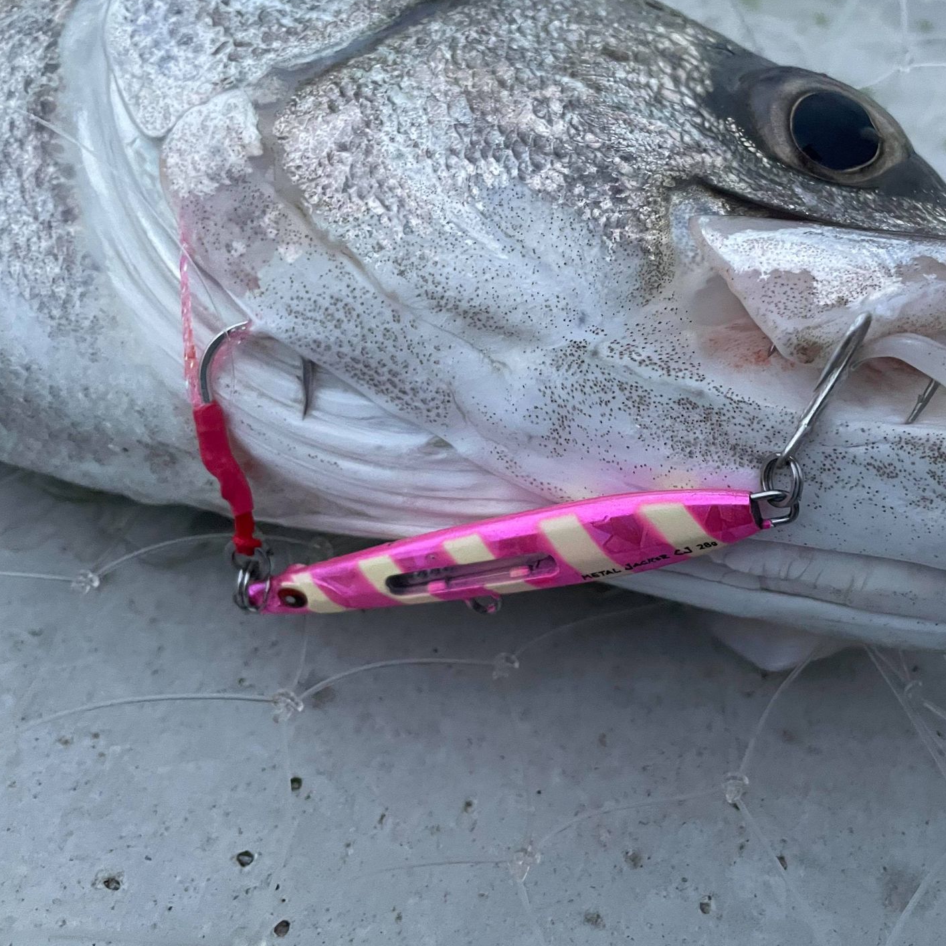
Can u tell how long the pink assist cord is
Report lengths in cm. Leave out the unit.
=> 4.3
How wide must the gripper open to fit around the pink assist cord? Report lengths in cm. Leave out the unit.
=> 0.4
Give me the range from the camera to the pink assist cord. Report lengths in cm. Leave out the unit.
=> 20.2
